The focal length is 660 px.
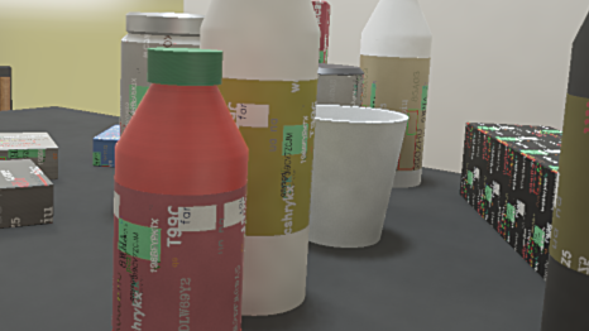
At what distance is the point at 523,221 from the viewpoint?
17.34 inches

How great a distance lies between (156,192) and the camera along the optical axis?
24.3cm

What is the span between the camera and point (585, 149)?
29.6 centimetres

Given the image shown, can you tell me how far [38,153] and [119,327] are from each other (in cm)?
33.0

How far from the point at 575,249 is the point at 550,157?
14.5 cm

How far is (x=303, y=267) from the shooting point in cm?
34.4

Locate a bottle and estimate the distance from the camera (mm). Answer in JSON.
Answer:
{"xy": [269, 67], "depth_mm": 304}

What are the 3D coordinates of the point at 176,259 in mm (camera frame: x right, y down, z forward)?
(-44, 35, 248)

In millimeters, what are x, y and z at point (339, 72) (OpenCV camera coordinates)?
(33, -70, 500)

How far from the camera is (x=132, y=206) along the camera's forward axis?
0.813 feet

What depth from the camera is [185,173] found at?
0.792 ft

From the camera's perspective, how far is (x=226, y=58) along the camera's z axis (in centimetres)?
30.6

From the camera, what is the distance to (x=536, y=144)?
484mm
